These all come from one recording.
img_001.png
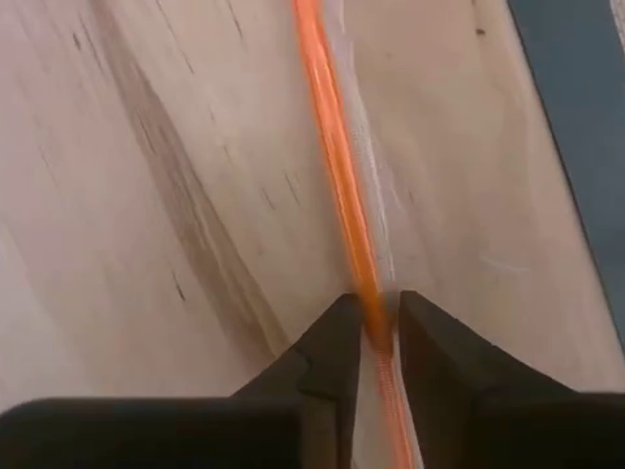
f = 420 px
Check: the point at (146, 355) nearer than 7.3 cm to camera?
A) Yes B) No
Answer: B
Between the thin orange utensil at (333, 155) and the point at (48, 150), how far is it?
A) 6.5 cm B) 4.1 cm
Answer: A
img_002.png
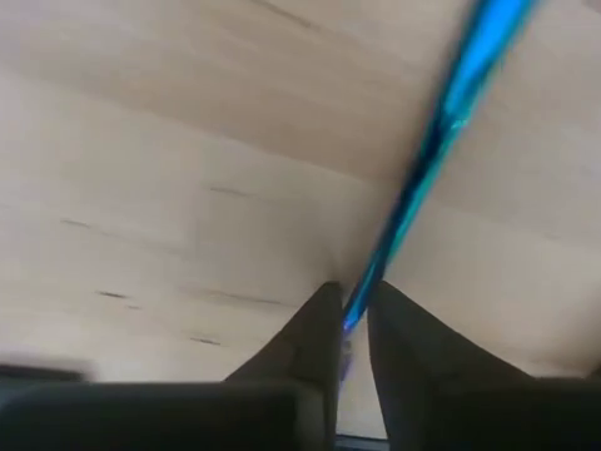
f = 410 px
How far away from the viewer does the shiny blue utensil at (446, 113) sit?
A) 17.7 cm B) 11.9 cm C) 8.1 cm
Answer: C
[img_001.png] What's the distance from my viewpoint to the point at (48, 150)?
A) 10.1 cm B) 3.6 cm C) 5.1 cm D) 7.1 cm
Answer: A
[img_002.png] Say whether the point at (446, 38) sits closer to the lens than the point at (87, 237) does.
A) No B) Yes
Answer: B
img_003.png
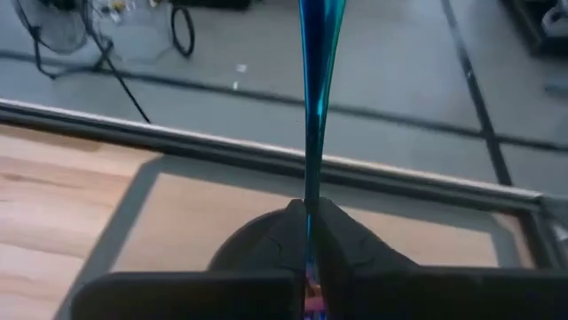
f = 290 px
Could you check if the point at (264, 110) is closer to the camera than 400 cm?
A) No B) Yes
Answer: B
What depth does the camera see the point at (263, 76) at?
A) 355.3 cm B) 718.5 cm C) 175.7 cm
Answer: C
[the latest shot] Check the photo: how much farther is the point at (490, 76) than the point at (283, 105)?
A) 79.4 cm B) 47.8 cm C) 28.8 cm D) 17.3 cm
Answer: C
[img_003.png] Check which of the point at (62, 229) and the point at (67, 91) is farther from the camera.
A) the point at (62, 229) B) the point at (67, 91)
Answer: B
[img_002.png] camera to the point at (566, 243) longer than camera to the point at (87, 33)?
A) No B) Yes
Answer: B
